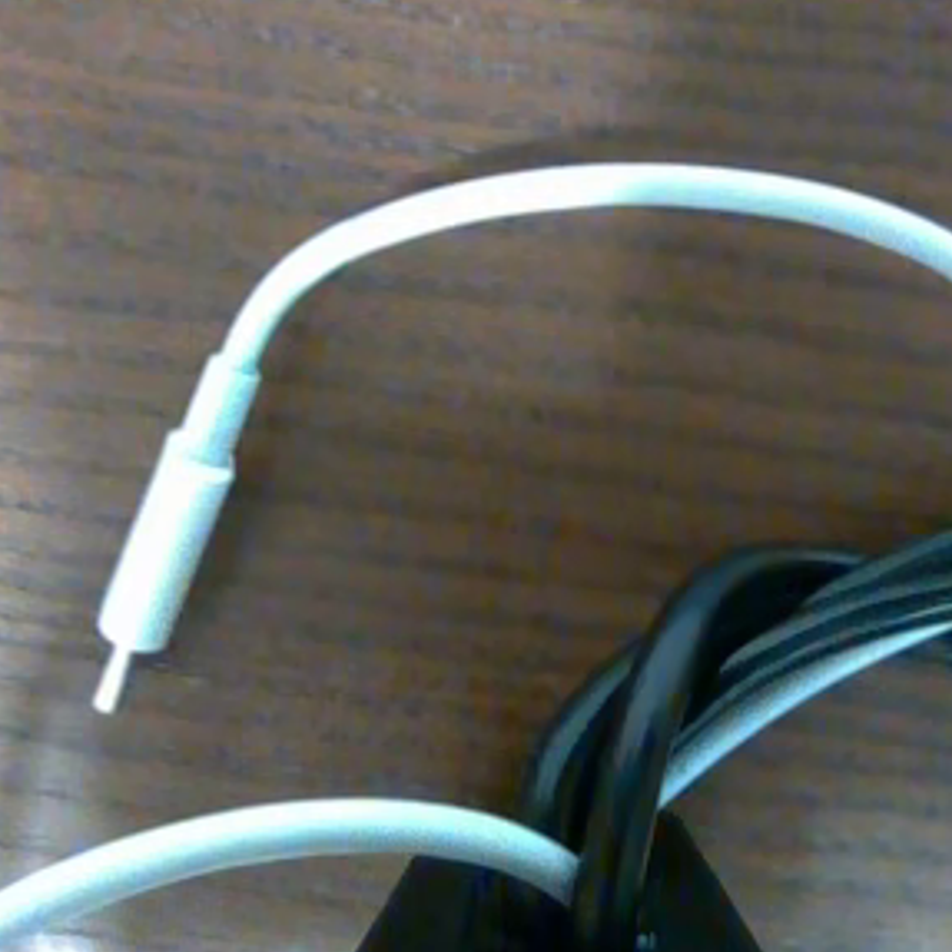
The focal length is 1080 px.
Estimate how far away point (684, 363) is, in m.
0.095
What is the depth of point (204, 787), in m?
0.098
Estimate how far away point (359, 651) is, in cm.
9.7
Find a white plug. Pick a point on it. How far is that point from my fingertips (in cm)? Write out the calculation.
Where the fingertips would meet: at (556, 877), depth ≈ 9.5 cm
White plug: at (197, 466), depth ≈ 9.4 cm
Forward = object depth - fingertip depth = 9.4 - 9.5 = -0.1 cm
Right of the fingertips ≈ -3.1 cm
Down from the fingertips ≈ -3.6 cm
Straight-line distance = sqrt(forward^2 + right^2 + down^2) = sqrt((-0.1)^2 + (-3.1)^2 + (-3.6)^2) = 4.8 cm
